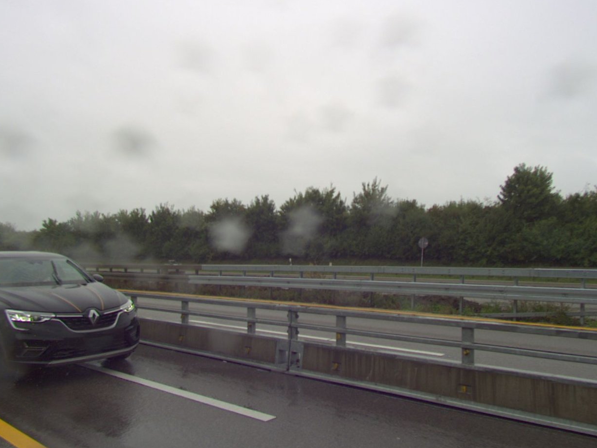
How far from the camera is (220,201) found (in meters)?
58.0

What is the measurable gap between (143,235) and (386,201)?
120 feet

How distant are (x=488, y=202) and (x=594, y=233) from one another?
361 inches

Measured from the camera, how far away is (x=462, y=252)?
3750 centimetres

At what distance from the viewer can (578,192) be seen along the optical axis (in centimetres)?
3478

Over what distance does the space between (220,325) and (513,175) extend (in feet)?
115

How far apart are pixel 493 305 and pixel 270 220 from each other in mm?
40525

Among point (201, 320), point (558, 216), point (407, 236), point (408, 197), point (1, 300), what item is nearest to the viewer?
point (1, 300)

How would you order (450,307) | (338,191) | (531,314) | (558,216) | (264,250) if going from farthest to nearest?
(264,250) → (338,191) → (558,216) → (450,307) → (531,314)

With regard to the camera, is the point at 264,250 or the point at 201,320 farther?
the point at 264,250

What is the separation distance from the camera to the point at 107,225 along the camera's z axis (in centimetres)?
7072

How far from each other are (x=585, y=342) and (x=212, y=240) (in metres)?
49.4

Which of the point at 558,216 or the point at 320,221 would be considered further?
the point at 320,221

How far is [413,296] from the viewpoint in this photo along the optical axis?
1423cm

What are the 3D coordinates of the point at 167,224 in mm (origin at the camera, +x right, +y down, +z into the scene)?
(-16755, 24, 61692)

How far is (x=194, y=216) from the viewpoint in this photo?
59.7 meters

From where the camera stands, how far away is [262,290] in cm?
1786

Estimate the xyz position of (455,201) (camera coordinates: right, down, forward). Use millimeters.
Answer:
(14475, -2026, 45997)

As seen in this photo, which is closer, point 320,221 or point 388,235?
point 388,235

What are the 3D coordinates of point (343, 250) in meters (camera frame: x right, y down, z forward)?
(4.15, 2.36, 45.36)

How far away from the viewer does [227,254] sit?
5450cm

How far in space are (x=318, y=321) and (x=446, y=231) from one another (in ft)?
99.1

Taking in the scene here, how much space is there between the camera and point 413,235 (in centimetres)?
4061
